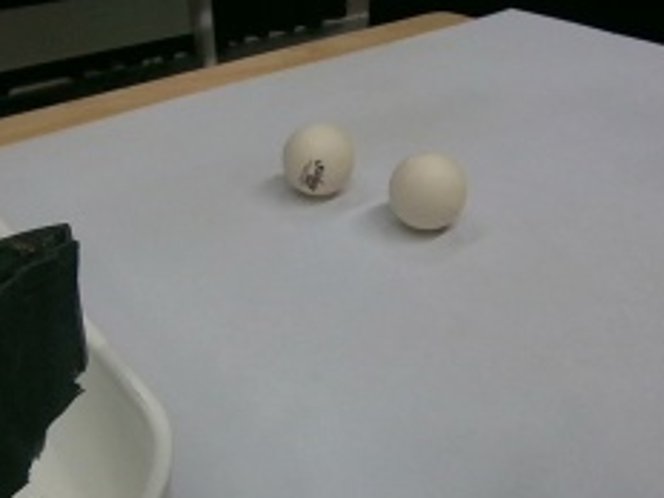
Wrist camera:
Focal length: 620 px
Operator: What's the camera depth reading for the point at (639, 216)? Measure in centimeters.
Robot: The camera is 34.4 centimetres from the point at (639, 216).
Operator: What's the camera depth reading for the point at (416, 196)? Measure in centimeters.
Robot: The camera is 30.7 centimetres from the point at (416, 196).
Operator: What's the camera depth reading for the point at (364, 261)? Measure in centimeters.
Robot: The camera is 30.5 centimetres from the point at (364, 261).
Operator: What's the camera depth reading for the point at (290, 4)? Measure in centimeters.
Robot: The camera is 263.7 centimetres from the point at (290, 4).
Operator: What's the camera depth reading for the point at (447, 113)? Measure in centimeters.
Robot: The camera is 45.6 centimetres from the point at (447, 113).
